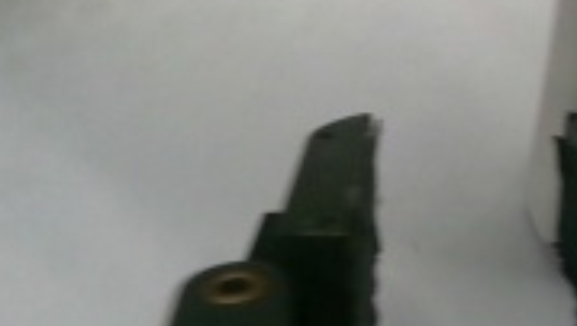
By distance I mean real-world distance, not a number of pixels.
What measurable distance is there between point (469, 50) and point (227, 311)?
0.487 ft

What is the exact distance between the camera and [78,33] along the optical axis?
243 millimetres

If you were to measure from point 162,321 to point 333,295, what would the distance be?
0.114 metres

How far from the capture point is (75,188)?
21.0 cm

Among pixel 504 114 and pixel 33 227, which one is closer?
pixel 504 114

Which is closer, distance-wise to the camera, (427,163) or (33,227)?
(427,163)

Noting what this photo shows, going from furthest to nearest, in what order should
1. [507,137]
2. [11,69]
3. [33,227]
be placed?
[11,69] > [33,227] > [507,137]

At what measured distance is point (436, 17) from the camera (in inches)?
8.16

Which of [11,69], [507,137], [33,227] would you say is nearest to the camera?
[507,137]

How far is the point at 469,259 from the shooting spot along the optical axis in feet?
0.545

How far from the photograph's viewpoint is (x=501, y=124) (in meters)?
0.182

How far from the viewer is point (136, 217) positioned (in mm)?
199

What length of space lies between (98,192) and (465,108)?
105 millimetres

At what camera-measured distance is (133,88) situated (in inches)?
8.82

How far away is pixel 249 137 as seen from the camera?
0.203 meters

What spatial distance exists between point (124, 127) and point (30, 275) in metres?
0.048

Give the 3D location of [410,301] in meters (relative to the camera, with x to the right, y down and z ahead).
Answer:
(0.029, 0.033, 0.165)

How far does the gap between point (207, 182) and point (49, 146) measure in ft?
0.175

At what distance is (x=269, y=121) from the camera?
204 millimetres

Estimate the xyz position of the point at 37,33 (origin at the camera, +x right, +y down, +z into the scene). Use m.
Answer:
(-0.082, -0.043, 0.248)

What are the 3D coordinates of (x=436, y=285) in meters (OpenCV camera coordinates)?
(0.036, 0.029, 0.165)

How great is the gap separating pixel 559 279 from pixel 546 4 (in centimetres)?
8.6
